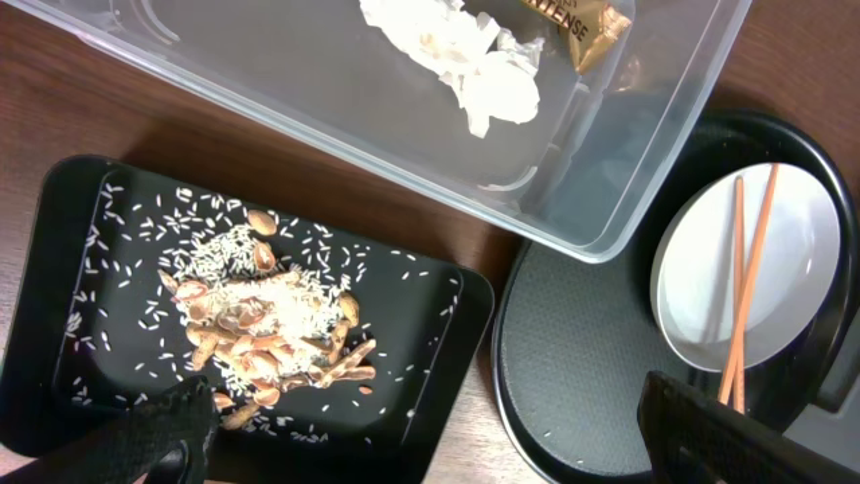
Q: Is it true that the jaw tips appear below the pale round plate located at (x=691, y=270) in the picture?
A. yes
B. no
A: A. yes
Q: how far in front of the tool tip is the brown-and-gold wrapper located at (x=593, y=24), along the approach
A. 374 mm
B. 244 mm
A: B. 244 mm
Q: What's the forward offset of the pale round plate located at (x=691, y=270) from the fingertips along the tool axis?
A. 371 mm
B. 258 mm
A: B. 258 mm
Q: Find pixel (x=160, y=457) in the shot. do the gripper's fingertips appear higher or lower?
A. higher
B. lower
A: A. higher
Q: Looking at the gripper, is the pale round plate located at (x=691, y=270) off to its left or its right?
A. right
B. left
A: A. right
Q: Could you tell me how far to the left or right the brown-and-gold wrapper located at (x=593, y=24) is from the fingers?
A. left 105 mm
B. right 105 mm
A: B. right 105 mm
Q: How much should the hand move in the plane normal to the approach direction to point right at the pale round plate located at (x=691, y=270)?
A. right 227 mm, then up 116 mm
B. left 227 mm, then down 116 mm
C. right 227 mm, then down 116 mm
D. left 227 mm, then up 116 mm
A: C. right 227 mm, then down 116 mm
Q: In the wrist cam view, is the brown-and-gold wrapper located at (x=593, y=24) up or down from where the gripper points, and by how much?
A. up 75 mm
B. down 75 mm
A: A. up 75 mm
